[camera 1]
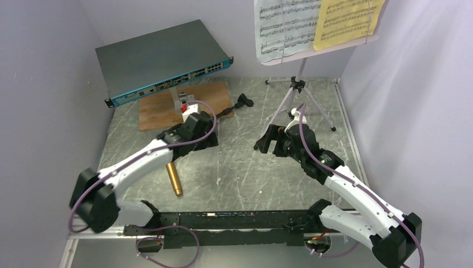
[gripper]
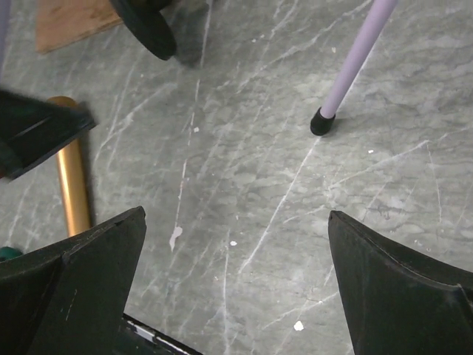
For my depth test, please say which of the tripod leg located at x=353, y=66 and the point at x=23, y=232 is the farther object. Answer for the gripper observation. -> The point at x=23, y=232.
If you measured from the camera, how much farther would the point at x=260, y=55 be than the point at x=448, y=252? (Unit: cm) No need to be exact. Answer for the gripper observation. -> 10 centimeters.
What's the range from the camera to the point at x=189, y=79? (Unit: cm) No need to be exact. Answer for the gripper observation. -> 40 centimeters.
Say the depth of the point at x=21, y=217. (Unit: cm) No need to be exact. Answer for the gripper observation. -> 58 centimeters.
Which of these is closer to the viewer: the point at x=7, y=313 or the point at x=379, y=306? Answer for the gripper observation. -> The point at x=7, y=313.
